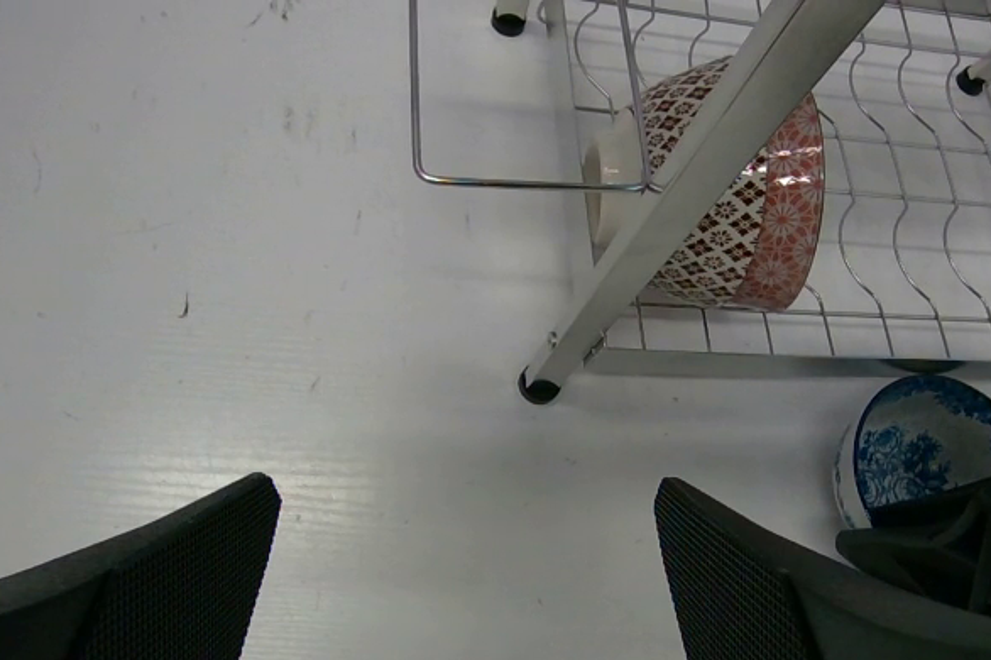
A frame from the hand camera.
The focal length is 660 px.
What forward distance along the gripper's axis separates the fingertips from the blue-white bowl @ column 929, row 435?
15.5 cm.
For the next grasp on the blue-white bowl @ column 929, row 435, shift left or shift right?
Right.
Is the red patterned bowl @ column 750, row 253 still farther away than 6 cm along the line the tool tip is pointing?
Yes.
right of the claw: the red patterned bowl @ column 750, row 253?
Yes.
